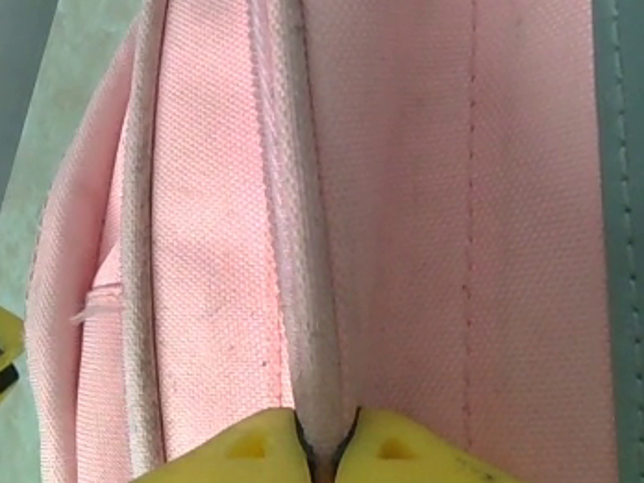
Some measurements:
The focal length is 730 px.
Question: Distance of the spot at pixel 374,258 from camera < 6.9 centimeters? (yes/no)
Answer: no

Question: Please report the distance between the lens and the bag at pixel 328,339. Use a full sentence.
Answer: The camera sees the bag at pixel 328,339 at a depth of 9.1 centimeters.

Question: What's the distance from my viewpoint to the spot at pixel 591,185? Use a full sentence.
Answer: The range from the camera to the spot at pixel 591,185 is 10.9 centimeters.

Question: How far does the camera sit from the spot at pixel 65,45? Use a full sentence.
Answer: The range from the camera to the spot at pixel 65,45 is 59.0 centimeters.

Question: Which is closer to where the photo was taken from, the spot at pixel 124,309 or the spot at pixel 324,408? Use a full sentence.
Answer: Of the spot at pixel 124,309 and the spot at pixel 324,408, nearest the camera position is the spot at pixel 324,408.

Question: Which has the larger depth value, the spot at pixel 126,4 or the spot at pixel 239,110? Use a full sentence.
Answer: Out of the spot at pixel 126,4 and the spot at pixel 239,110, the one further from the camera is the spot at pixel 126,4.

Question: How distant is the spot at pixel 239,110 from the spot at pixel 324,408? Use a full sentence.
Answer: The 3D distance between the spot at pixel 324,408 and the spot at pixel 239,110 comes to 5.5 centimeters.

